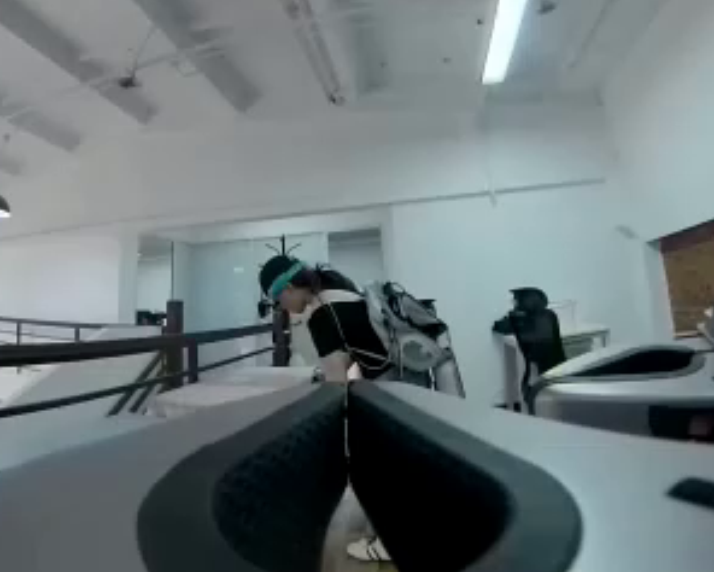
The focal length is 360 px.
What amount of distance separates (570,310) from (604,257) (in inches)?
33.94

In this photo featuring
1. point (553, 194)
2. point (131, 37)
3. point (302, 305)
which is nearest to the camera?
point (302, 305)

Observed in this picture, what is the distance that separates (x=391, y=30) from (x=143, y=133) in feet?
12.105

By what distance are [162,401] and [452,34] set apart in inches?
146.72

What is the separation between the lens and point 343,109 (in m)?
3.965

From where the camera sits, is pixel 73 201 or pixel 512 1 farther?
pixel 73 201

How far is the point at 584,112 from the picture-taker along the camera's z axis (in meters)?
3.553

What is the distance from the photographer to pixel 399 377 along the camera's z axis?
129.3cm

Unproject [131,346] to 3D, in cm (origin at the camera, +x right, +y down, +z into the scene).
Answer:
(-112.0, 33.6, 167.7)

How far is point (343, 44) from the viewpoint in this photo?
2.848m

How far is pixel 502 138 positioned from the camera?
369.5 centimetres

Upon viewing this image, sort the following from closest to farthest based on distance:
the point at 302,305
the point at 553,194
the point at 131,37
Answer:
1. the point at 302,305
2. the point at 131,37
3. the point at 553,194

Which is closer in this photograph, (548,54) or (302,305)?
(302,305)

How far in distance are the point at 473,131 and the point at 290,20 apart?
7.630ft

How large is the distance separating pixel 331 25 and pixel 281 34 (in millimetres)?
638

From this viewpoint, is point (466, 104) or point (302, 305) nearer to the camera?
point (302, 305)

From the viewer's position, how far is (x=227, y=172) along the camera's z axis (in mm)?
4159

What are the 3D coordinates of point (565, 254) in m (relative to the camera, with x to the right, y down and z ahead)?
(2.218, -0.272, 3.590)

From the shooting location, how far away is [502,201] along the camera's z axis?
3.697m

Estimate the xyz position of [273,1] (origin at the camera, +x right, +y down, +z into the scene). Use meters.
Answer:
(-0.707, -2.370, 2.433)

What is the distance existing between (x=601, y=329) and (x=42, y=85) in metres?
6.399

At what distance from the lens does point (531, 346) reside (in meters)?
2.579

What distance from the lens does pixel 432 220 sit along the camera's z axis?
3809mm
